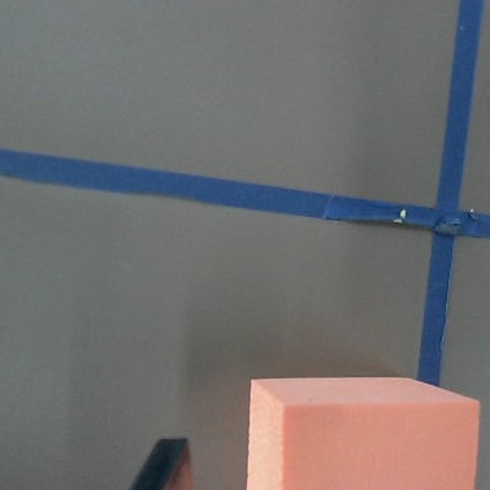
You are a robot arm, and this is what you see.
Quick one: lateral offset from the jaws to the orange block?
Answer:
0.002 m to the left
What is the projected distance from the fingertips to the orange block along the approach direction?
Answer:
Approximately 0.012 m
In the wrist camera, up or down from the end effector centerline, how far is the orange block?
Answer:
0.007 m down
